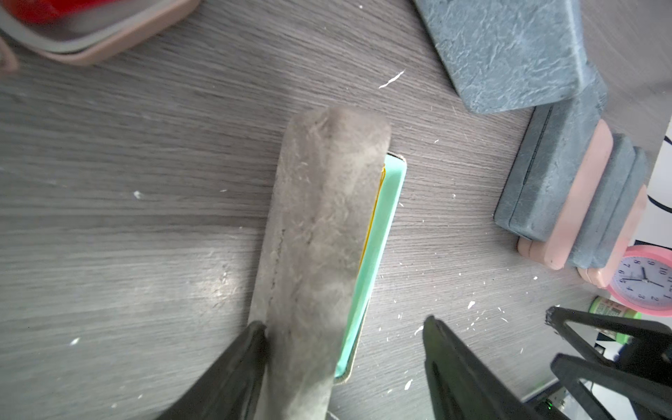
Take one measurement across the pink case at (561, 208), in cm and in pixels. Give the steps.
Actual size ≈ 16.0 cm
Endpoints: (537, 261), (604, 121)
Size in the image = √((604 - 537)² + (261 - 121)²) = 155 px
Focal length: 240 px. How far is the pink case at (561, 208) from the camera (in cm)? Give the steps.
Distance from the camera = focal length × actual size / size in the image = 240 × 16.0 / 155 = 24.8 cm
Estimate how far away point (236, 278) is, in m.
0.139
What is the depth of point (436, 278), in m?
0.224
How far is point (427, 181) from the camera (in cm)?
19.3
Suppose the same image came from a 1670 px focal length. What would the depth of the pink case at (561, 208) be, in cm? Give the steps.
Distance from the camera = focal length × actual size / size in the image = 1670 × 16.0 / 155 = 172.4 cm
